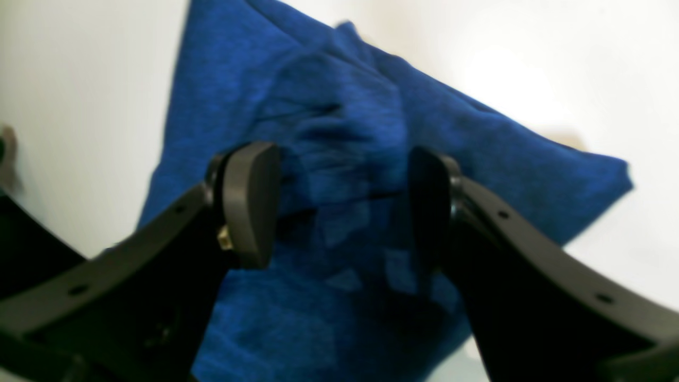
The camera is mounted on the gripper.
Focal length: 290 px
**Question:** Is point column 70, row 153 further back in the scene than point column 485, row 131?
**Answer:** yes

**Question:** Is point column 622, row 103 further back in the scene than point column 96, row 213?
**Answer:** no

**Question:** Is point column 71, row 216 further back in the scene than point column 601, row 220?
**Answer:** yes

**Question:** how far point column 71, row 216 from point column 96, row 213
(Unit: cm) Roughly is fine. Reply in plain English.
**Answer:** The distance is about 5 cm.

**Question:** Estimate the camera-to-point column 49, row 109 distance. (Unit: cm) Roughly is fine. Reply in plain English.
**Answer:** About 27 cm.

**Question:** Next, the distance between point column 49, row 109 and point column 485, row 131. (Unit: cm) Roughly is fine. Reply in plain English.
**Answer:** approx 37 cm

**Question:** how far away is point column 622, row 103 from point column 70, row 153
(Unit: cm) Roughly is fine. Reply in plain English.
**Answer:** I get 39 cm.

